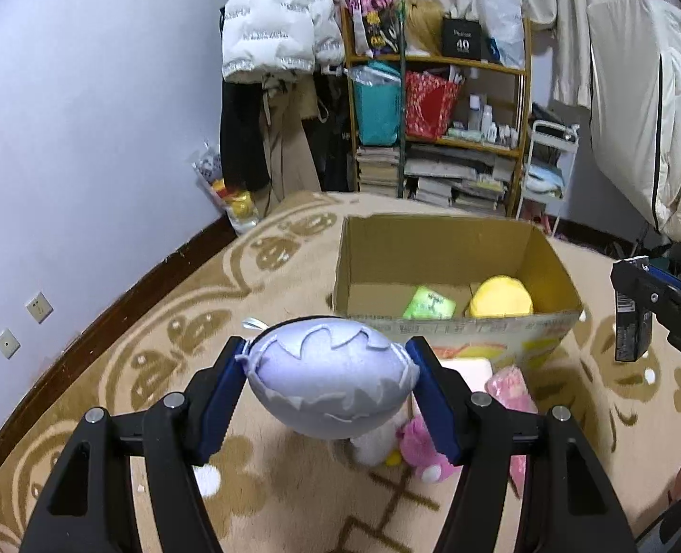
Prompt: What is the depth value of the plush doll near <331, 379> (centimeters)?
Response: 8.4cm

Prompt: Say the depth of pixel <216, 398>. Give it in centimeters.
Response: 7.5cm

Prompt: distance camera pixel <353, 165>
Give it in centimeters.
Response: 115.2cm

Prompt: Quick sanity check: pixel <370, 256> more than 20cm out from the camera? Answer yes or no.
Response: yes

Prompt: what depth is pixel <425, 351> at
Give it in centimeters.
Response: 10.2cm

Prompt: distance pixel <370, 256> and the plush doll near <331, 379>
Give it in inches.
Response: 11.0in

